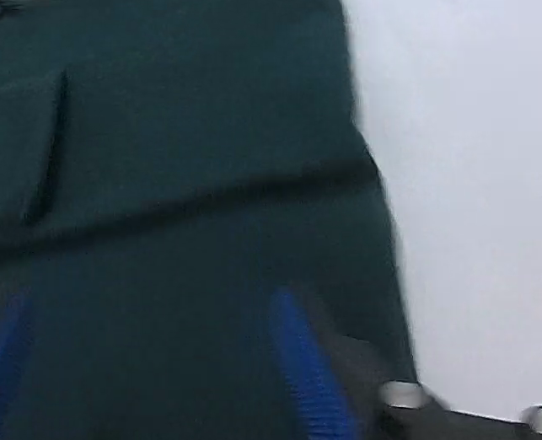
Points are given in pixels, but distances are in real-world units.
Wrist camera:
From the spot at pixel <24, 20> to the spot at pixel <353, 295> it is 11.6 in.
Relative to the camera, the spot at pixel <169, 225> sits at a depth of 8.6 in.
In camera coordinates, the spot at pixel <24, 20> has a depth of 12.8 in.
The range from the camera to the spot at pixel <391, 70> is 10.4 in.
